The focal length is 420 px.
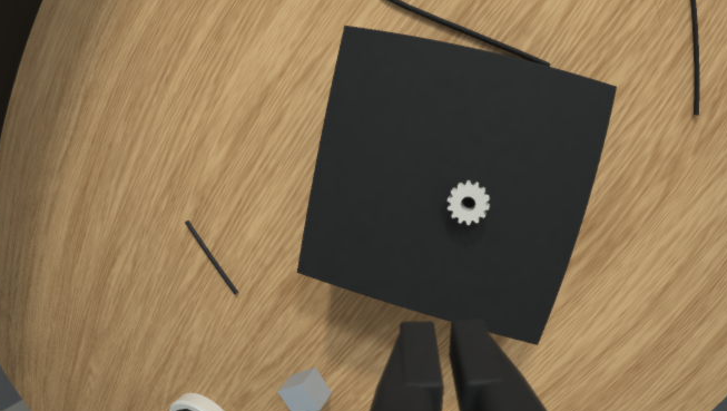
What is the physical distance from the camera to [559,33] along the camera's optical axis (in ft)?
0.815

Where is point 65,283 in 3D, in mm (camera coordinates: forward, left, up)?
(463, 408, -106)

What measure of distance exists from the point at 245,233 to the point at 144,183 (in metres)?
0.130

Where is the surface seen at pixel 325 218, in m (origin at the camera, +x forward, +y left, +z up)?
(0.247, 0.023, -0.008)

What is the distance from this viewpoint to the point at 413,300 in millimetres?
239

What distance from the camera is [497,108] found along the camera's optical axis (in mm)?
207

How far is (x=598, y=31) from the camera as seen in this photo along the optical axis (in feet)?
0.784

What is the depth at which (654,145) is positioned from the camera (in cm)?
24.0

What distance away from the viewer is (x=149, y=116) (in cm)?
36.4

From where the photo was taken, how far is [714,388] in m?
0.245

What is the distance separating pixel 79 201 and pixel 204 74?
243mm

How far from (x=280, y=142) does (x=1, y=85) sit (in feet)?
1.595

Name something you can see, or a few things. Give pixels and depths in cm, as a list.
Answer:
- gear (464, 211): 21.1 cm
- box (440, 140): 21.9 cm
- block (305, 392): 32.7 cm

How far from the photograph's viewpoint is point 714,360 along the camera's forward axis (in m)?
0.243

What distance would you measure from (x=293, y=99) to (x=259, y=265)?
0.469ft
